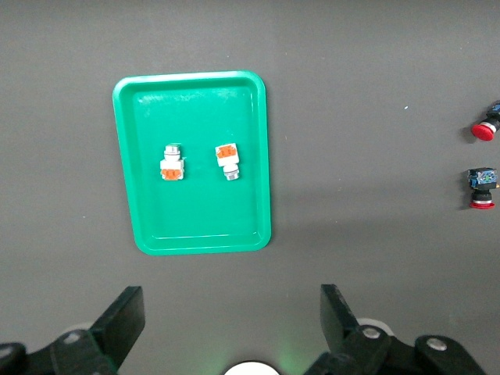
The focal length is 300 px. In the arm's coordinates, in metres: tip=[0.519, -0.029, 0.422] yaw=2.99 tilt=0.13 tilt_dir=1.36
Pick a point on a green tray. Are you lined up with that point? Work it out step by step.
Green tray: pixel (204, 212)
Going straight down, the gripper lands at: (248, 175)
Error right in the picture ≈ -0.089 m
Error up in the picture ≈ -0.072 m
Picture right, in the arm's axes = (cos(yaw), sin(yaw)) = (cos(2.99), sin(2.99)) = (-0.989, 0.151)
Picture up, in the arm's axes = (-sin(yaw), cos(yaw)) = (-0.151, -0.989)
Move = error right · picture right + error up · picture up = -0.089 · (-0.989, 0.151) + (-0.072) · (-0.151, -0.989) = (0.099, 0.058) m
Goal = tip + move = (0.519, -0.029) + (0.099, 0.058) = (0.618, 0.029) m
Distance to move = √(0.099² + 0.058²) = 0.115 m
Lined up (within 0.02 m)? 0.115 ≥ 0.02, so no
